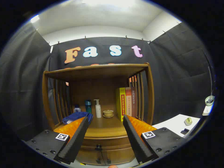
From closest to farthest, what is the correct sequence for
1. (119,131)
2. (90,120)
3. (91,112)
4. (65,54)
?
(119,131) < (90,120) < (91,112) < (65,54)

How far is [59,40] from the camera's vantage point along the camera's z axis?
3.920ft

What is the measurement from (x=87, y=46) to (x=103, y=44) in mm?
302

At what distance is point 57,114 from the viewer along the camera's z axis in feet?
1.308

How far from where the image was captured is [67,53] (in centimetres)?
114.9

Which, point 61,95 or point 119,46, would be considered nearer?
point 61,95

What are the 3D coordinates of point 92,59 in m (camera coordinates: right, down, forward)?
(-0.312, -0.454, 1.159)

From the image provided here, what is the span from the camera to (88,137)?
291 mm

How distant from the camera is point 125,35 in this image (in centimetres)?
141.0

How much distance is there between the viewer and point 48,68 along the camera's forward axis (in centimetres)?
102.8

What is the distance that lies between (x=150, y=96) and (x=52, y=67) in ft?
5.009

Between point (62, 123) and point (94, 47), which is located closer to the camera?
point (62, 123)

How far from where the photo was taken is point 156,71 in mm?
1247

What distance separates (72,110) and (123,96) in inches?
20.64

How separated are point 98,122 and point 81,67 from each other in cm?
45.9

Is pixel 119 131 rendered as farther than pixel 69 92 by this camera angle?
No

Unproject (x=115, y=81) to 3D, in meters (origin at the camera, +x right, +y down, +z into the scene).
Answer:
(0.040, -0.030, 0.739)

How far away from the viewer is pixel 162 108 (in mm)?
1105

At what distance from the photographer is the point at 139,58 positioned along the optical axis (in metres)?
1.255

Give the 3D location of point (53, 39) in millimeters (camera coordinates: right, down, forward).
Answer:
(-1466, -1370, 1174)

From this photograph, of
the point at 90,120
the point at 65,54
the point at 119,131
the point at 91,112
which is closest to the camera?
the point at 119,131

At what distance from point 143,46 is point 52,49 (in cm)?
197.3

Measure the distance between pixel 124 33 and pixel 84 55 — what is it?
1173mm
